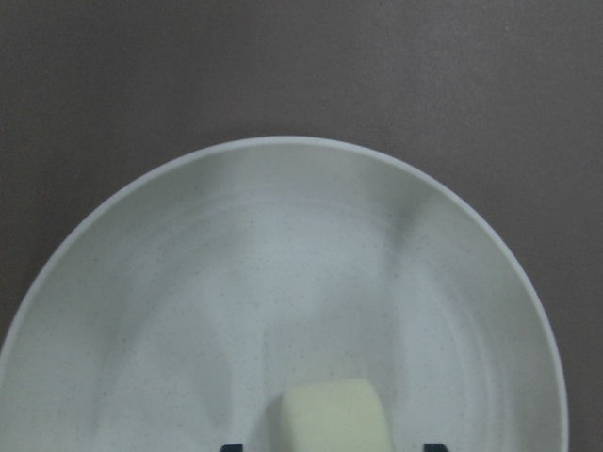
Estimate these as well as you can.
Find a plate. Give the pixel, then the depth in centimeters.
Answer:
(284, 264), 17.7 cm
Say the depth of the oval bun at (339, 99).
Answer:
Oval bun not visible.
